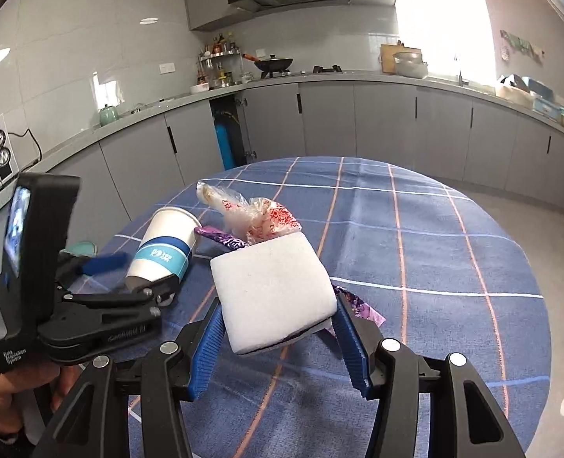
the point at (274, 64) distance from lens (cm) ... 160
the point at (182, 170) distance from viewpoint (cm) ... 122
relative depth the point at (368, 111) wrt the point at (373, 219) (cm) ... 116
camera-to-point at (72, 217) distance (cm) ... 65
closest between the point at (454, 92) and the point at (141, 136) ... point at (141, 136)
